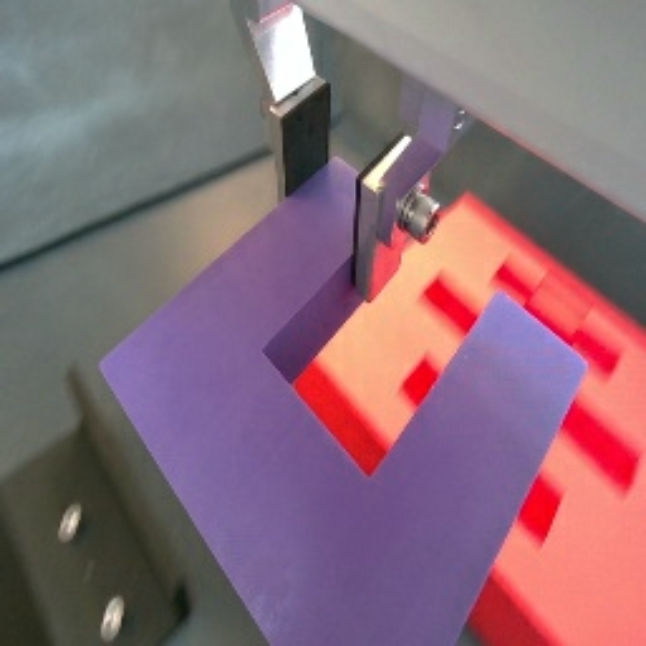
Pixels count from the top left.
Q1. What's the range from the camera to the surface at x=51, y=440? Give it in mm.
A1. 257 millimetres

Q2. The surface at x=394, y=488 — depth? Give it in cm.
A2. 10.0 centimetres

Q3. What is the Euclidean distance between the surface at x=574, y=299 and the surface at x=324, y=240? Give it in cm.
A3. 30.3 centimetres

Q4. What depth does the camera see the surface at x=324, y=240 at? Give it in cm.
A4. 13.8 centimetres

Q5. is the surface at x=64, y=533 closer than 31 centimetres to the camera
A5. yep

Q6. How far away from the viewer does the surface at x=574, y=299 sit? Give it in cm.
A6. 34.3 centimetres

